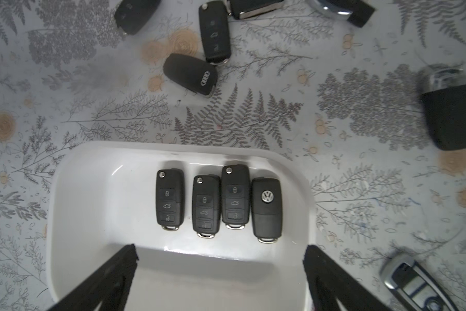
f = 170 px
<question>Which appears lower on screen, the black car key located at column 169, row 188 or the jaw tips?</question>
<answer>The jaw tips.</answer>
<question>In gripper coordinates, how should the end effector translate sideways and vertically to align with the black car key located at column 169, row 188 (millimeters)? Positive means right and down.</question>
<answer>-60, 35</answer>
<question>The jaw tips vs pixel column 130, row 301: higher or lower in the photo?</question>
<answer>Higher.</answer>
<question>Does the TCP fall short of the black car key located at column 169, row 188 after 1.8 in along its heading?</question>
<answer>Yes.</answer>
